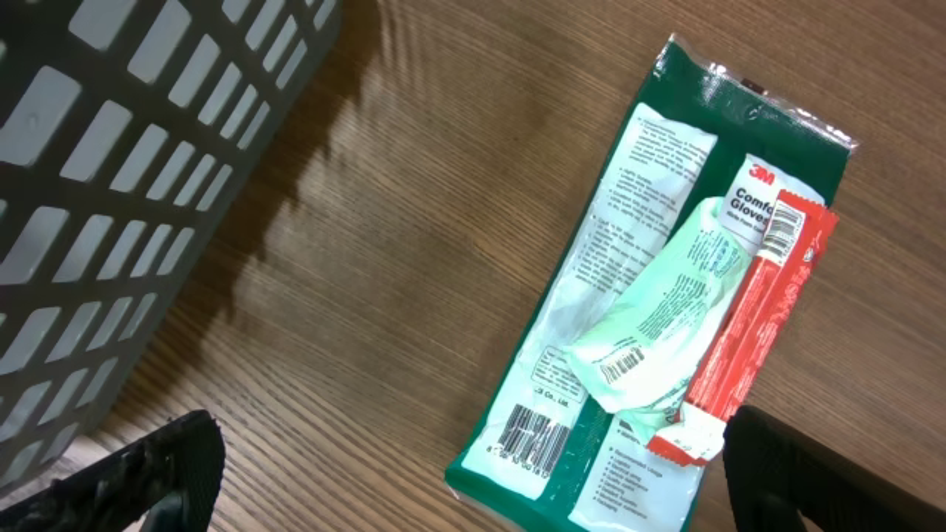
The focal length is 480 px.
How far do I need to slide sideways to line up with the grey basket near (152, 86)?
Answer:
The side offset from the fingertips to the grey basket near (152, 86) works out to 11.4cm left.
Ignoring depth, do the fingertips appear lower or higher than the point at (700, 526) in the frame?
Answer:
In the frame, the fingertips appear higher than the point at (700, 526).
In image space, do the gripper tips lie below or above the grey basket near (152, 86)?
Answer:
In the photo, the gripper tips are below the grey basket near (152, 86).
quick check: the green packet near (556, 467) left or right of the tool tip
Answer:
Aligning the TCP with the green packet near (556, 467) requires a shift to the right.
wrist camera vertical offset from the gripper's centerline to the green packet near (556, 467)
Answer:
In the tool frame, the up-or-down offset from the tool line to the green packet near (556, 467) is 14.8cm down.
